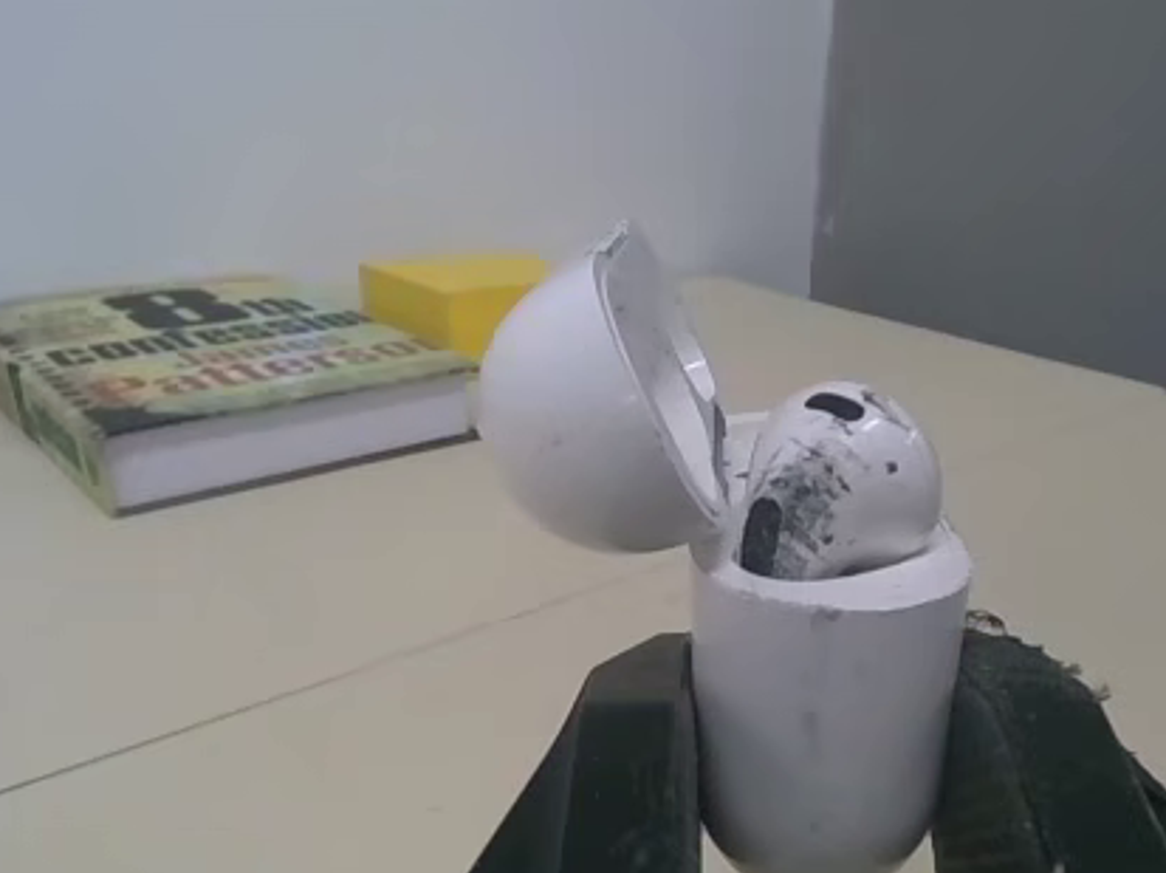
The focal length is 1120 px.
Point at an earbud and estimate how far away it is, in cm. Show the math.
Location: (842, 484)
Edges: (749, 473), (940, 494)
Apparent span = √((940 - 749)² + (494 - 473)²) = 192 px
Real span ≈ 1.3 cm
Distance = focal length × real span / apparent span = 1120 × 1.3 / 192 = 7.6 cm
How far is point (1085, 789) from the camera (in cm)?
6.8
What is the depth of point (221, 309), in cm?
57.8
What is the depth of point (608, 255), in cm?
7.5
